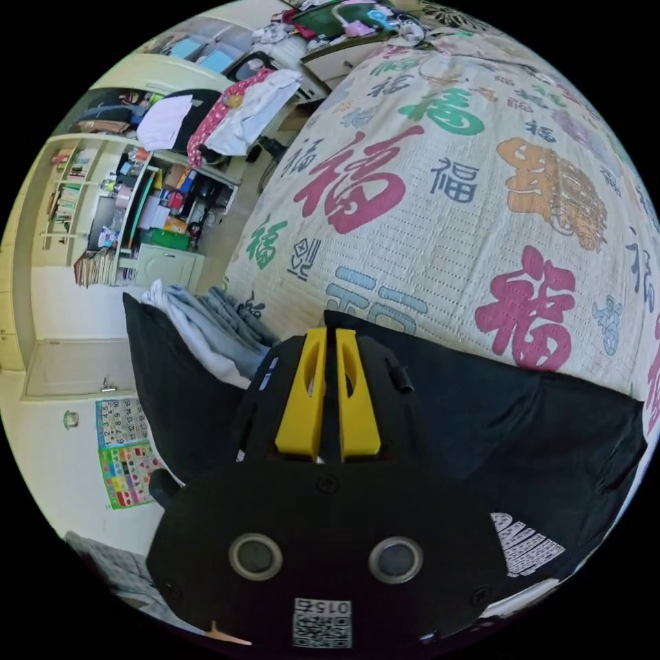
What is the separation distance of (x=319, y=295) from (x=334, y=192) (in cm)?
14.5

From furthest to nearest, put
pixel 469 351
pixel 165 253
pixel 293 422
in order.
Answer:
1. pixel 165 253
2. pixel 469 351
3. pixel 293 422

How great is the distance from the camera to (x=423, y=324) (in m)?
0.169

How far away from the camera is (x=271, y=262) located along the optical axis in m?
0.282

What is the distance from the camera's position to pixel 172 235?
3.792ft

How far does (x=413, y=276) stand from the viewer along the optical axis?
0.173 metres

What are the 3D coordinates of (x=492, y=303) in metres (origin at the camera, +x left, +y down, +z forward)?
(-0.141, -0.029, 0.134)

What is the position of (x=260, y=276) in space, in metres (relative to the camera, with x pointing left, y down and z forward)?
(0.116, -0.097, 0.295)

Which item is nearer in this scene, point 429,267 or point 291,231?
point 429,267

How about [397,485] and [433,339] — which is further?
[433,339]

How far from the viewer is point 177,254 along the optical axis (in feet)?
3.829

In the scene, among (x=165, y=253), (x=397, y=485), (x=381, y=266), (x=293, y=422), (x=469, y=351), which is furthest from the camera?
(x=165, y=253)

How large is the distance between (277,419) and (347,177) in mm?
284

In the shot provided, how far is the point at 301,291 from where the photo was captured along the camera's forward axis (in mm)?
248

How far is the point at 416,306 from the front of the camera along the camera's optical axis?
0.173 metres

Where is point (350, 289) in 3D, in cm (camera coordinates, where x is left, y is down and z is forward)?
(-2.0, -5.1, 21.0)

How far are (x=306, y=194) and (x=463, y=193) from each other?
21.7 cm

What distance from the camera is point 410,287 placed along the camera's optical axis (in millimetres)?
175

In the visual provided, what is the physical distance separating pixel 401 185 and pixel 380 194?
2.7cm

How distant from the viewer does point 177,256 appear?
116.9 cm

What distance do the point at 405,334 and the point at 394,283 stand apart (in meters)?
0.052

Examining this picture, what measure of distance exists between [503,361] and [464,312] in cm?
5.7

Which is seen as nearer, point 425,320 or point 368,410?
point 368,410
